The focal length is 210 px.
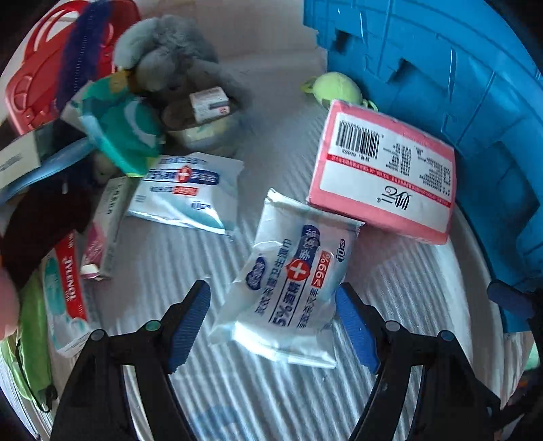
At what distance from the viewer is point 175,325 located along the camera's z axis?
0.231ft

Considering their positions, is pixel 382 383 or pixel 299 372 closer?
pixel 382 383

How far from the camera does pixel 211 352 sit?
4.74 inches

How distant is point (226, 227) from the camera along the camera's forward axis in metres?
0.15

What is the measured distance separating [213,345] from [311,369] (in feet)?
0.23

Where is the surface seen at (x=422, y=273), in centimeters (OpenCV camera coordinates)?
(13.4, 4.1, 14.5)

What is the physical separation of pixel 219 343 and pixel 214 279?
47 millimetres

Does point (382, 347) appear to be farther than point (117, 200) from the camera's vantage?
No

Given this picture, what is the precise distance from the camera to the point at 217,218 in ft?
0.48

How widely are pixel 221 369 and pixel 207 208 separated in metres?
0.12

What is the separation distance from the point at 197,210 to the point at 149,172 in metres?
0.06

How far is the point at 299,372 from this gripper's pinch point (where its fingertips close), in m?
0.07

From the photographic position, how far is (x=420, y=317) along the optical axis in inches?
5.07

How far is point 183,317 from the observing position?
0.08 metres

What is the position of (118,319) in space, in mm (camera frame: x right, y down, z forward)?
(-123, 75, 123)

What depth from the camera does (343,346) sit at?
0.404 ft

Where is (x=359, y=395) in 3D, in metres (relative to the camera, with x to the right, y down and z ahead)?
(0.065, 0.123, 0.104)

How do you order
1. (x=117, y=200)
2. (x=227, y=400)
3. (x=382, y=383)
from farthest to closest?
1. (x=117, y=200)
2. (x=227, y=400)
3. (x=382, y=383)

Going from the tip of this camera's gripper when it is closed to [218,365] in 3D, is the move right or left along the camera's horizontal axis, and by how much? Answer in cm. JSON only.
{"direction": "left", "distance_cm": 3.5}

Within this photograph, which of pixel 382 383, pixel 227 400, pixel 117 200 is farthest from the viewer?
pixel 117 200

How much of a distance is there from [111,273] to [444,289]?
298 millimetres

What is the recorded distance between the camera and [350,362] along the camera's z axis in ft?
0.39

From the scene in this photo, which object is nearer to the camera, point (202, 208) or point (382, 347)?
point (382, 347)

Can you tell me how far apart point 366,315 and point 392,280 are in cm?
8.7

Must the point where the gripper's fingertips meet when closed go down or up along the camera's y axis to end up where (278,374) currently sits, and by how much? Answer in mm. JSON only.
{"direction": "down", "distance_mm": 65}

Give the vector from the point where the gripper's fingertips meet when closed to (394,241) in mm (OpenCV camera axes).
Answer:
(107, -22, 26)

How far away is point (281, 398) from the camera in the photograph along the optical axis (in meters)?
0.11
